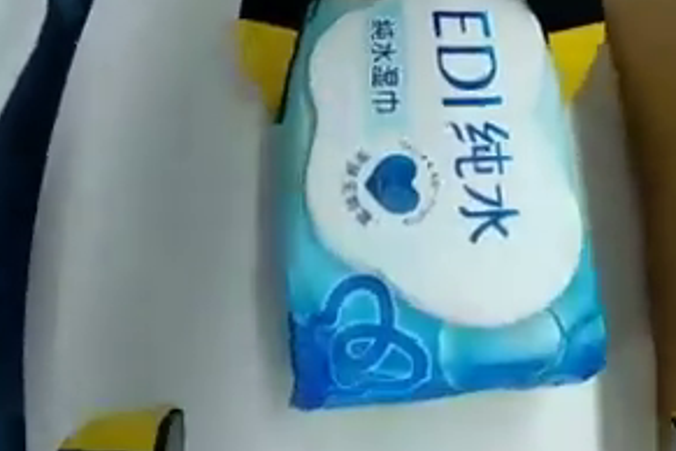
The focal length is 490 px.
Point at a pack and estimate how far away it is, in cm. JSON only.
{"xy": [433, 196], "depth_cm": 12.4}
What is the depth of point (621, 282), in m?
0.192
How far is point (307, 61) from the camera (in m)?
0.140
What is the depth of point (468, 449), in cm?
16.5
